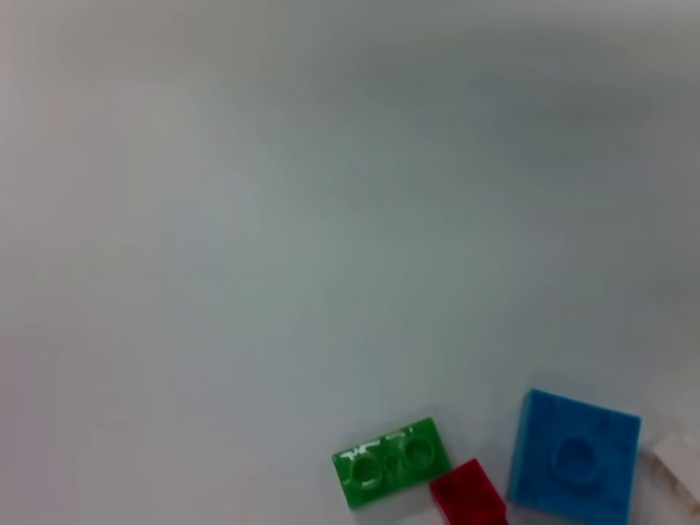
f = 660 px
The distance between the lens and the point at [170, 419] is 19.9 cm.
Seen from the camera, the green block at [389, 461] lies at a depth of 18.8 cm.
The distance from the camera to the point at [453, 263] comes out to 21.6 cm.
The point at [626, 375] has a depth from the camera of 20.4 cm.
